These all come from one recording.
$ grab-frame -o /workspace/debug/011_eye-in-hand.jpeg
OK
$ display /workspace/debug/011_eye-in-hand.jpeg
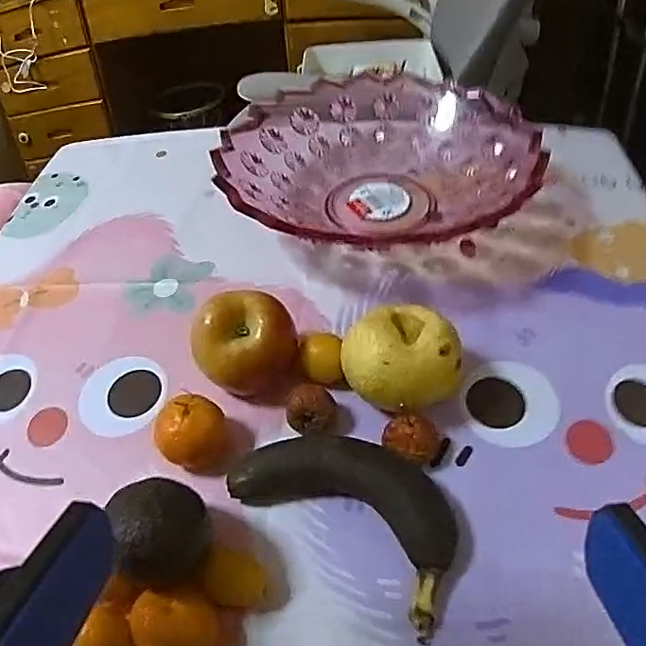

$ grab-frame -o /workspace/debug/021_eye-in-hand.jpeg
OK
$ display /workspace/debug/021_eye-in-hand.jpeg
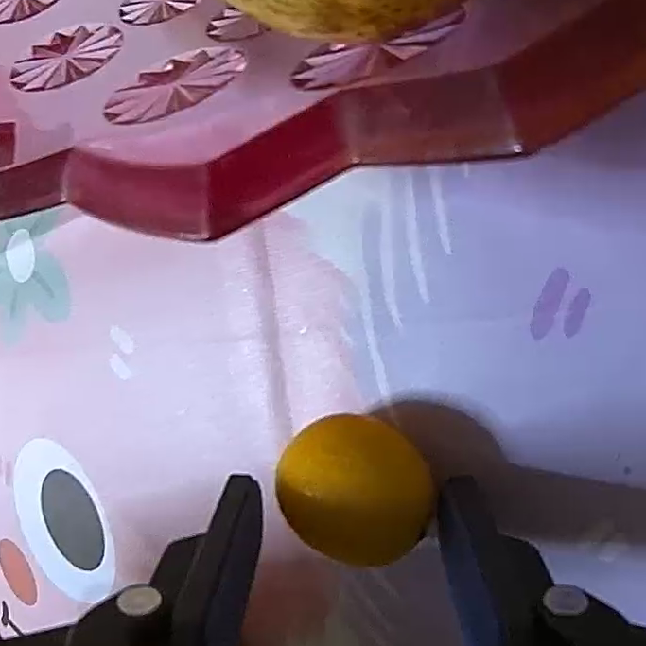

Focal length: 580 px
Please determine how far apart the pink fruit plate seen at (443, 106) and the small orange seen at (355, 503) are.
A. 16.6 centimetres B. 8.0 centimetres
B.
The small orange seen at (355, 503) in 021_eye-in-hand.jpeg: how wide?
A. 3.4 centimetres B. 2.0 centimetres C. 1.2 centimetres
A.
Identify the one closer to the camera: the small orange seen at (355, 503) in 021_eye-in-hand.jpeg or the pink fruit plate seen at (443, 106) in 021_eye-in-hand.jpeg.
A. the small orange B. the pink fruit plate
B.
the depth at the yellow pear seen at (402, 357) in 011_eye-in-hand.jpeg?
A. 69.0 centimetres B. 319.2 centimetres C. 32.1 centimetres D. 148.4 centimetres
C.
